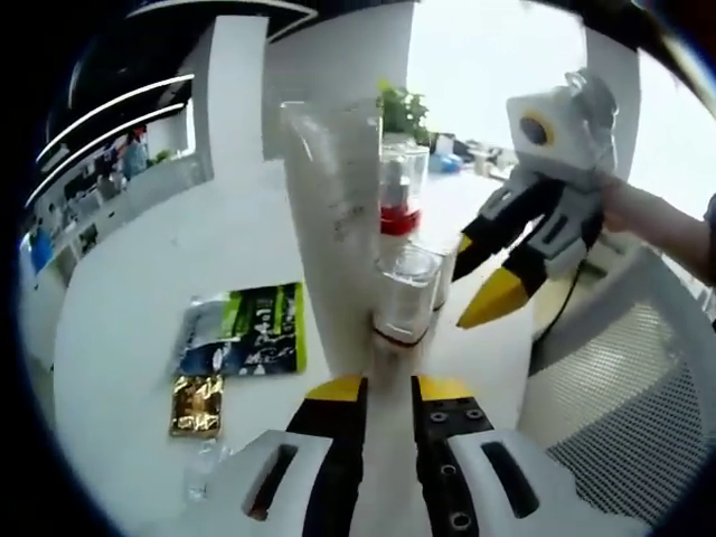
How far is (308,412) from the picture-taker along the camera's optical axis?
7.6 centimetres

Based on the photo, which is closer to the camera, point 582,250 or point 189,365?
point 582,250

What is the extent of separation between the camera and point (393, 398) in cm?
17.0

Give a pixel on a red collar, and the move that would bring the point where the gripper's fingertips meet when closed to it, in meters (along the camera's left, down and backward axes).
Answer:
[396,222], offset (-0.011, -0.080, -0.004)

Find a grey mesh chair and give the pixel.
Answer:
[627,380]

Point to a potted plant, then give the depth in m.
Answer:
(403,110), 0.795 m

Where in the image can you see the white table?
(145,280)

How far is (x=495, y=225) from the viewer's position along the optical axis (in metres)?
0.16

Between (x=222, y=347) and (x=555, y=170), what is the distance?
319mm

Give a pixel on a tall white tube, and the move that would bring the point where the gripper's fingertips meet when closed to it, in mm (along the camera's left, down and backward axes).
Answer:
(330,201), offset (15, -76, 46)

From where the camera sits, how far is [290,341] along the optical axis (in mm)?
206

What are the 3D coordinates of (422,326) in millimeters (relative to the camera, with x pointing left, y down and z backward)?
(-21, 26, -118)

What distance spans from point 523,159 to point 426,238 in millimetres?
108

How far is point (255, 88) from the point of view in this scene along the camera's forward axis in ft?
5.41

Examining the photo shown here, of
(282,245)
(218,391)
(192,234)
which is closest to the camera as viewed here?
(218,391)

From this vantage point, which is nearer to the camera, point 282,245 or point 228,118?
point 282,245

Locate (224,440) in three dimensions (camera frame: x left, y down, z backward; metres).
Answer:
(0.123, 0.129, -0.121)

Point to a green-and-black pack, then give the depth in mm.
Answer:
[244, 330], 209 mm

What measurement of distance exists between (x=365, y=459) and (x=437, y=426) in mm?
103

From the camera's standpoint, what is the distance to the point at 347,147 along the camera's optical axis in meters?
0.08

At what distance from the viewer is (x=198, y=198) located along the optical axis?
1.892 feet

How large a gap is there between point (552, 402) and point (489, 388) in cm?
6.8

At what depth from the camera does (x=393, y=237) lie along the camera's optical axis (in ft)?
0.42
